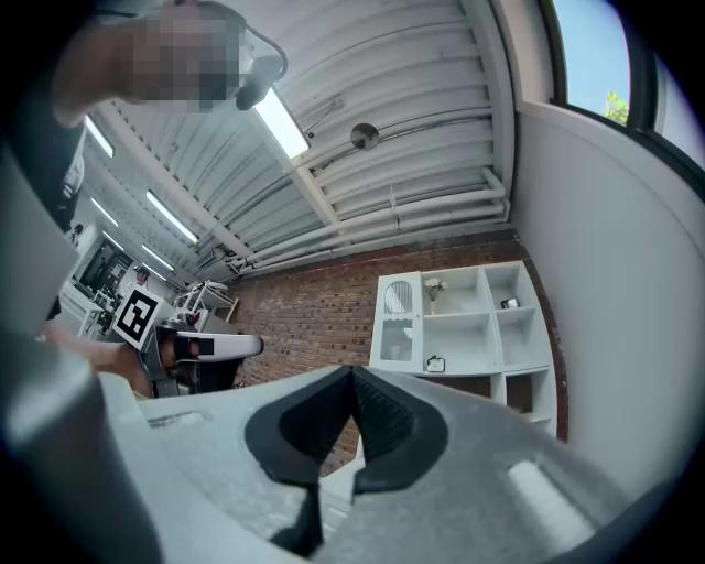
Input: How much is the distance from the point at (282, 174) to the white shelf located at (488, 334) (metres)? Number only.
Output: 2.508
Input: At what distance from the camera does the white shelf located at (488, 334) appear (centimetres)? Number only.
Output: 84.3
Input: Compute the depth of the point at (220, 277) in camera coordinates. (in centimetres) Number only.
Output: 353.8
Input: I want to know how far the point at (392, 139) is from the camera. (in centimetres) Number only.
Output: 129.1
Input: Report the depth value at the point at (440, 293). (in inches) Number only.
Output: 44.3
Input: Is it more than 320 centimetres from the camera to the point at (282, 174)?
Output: nope
